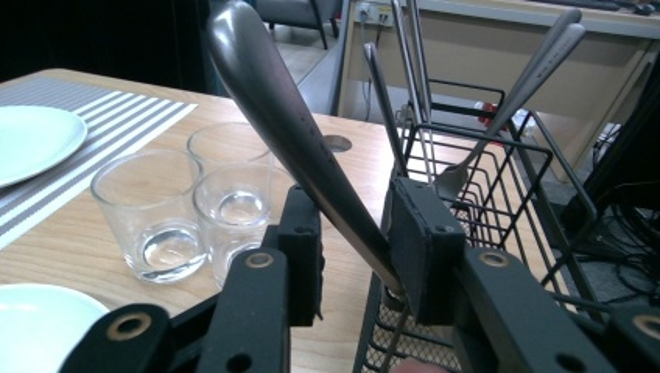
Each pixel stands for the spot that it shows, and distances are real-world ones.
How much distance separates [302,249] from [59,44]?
65.62 inches

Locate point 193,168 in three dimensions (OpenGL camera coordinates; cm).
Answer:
(-10.8, 1.4, -26.9)

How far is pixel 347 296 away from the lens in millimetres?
273

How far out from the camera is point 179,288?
0.27m

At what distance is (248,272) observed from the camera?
65 millimetres

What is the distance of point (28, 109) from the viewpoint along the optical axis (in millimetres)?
442

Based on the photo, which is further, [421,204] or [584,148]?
[584,148]

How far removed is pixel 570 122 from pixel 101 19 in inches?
85.35

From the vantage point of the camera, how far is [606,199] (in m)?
1.24

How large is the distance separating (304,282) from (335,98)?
68.45 inches

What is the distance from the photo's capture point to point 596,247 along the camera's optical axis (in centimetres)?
127.0

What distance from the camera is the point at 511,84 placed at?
58.88 inches

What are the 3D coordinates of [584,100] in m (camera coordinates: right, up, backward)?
(1.121, 0.378, -1.470)

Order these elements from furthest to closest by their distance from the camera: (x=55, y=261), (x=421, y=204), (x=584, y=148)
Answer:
(x=584, y=148), (x=55, y=261), (x=421, y=204)

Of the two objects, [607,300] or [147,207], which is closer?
[147,207]

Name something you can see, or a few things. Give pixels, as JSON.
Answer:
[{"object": "metal utensil handle", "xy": [288, 123]}, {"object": "basket", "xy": [498, 193]}]

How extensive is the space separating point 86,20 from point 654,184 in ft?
7.05

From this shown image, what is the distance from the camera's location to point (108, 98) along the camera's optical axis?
527 millimetres
